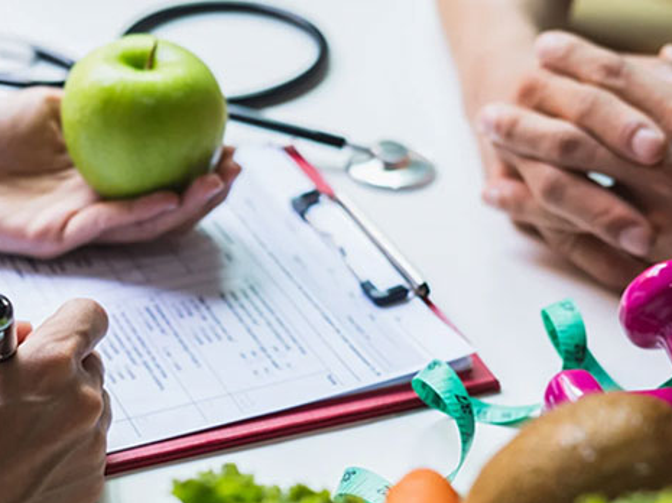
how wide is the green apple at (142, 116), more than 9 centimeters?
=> no
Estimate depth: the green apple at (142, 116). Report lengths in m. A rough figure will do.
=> 0.75 meters
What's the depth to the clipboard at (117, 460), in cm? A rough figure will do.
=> 67 centimeters
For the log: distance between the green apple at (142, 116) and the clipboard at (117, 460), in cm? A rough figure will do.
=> 16 centimeters
